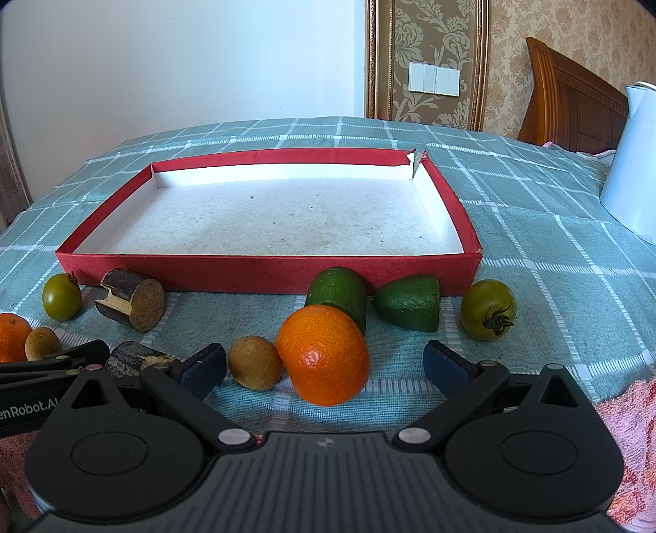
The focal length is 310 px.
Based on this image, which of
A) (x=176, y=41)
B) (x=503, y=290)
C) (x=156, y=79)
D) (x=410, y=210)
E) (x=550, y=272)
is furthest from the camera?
(x=156, y=79)

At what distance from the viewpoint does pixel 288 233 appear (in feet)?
0.80

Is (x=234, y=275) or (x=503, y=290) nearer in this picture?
(x=503, y=290)

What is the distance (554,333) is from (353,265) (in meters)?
0.14

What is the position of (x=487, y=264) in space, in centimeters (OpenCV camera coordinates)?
(12.4, -0.7, 21.2)

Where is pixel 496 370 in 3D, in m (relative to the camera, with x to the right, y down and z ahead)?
(0.052, 0.030, 0.080)

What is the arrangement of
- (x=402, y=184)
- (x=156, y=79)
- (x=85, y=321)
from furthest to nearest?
(x=156, y=79) → (x=402, y=184) → (x=85, y=321)

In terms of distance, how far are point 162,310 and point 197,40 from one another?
83.3 centimetres

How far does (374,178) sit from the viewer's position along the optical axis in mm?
318

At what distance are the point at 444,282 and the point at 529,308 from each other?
7.0cm

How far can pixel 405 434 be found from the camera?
5.7 centimetres

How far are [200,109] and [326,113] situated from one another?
0.37 m

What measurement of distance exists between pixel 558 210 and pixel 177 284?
0.41m

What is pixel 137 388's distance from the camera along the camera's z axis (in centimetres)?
7.3

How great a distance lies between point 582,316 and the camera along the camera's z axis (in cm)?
16.6

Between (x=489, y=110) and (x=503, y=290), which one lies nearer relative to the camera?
(x=503, y=290)

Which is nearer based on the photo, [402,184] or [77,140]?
[402,184]

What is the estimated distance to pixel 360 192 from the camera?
295mm

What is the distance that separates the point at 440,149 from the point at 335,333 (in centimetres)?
42.0

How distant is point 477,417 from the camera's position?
0.213ft

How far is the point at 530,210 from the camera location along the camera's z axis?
283mm

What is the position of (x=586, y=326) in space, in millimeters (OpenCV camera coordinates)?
(188, 38, 159)

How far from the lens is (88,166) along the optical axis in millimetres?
479
